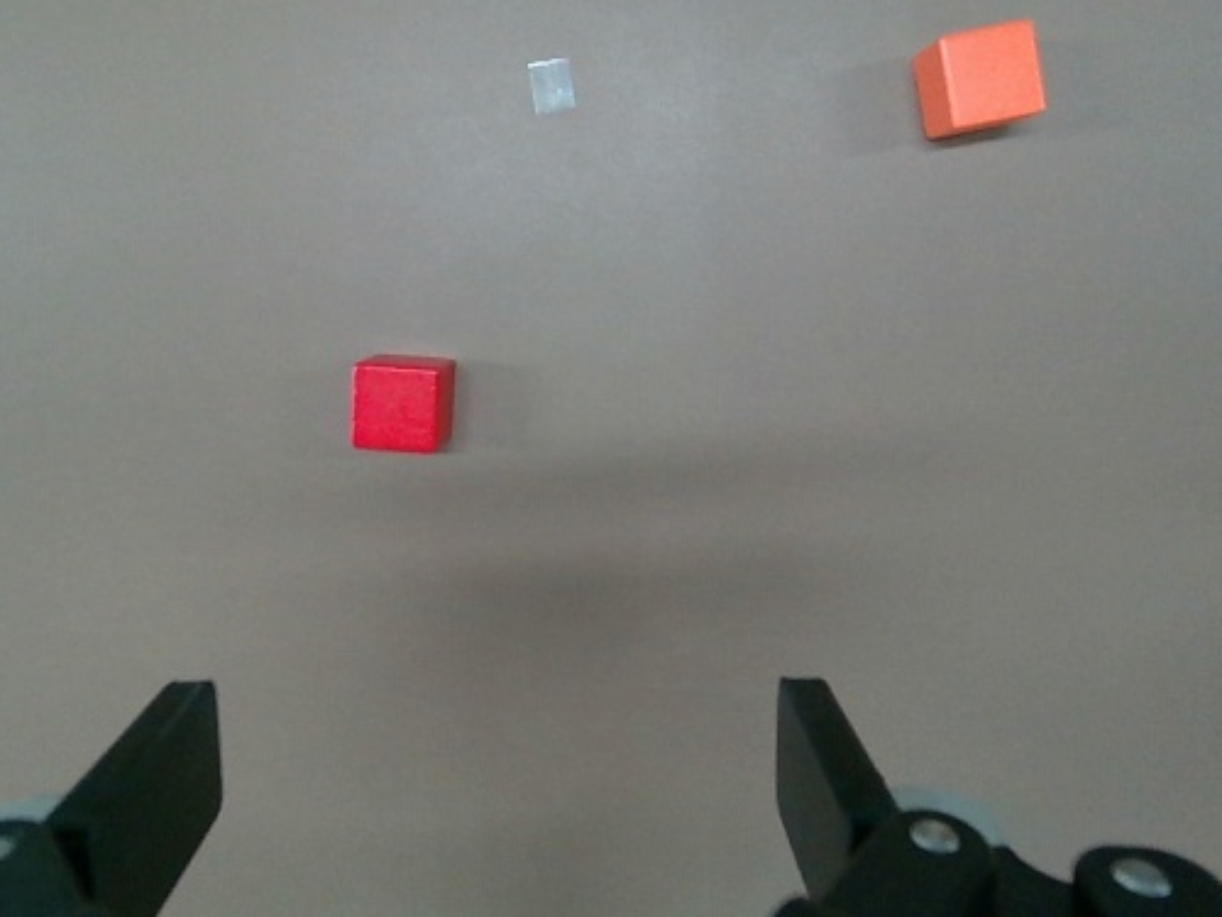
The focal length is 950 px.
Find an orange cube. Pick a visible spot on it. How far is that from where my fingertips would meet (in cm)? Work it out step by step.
Where the fingertips would meet: pixel (500, 701), depth ≈ 16.4 cm
Orange cube: pixel (978, 79), depth ≈ 50.7 cm
Forward = object depth − fingertip depth = 50.7 − 16.4 = 34.3 cm
Right of the fingertips ≈ 23.6 cm
Down from the fingertips ≈ -20.4 cm
Straight-line distance = √(forward² + right² + down²) = √(34.3² + 23.6² + (-20.4)²) = 46.4 cm
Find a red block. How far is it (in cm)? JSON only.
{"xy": [402, 402], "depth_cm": 53.0}
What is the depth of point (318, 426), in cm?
58.8
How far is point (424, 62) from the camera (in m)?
0.564
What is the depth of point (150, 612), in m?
0.606
